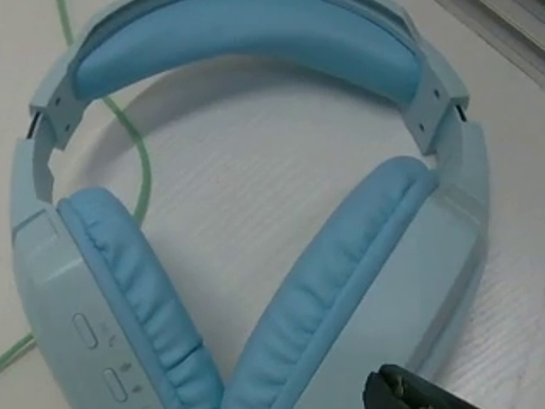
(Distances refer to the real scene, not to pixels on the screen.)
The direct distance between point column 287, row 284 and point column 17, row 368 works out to 17 centimeters.
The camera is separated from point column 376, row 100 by 32 centimeters.
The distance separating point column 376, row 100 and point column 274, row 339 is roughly 16 centimeters.
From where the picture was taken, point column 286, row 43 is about 29 centimeters away.
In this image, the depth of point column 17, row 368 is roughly 30 centimeters.
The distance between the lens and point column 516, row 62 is 32 centimeters.
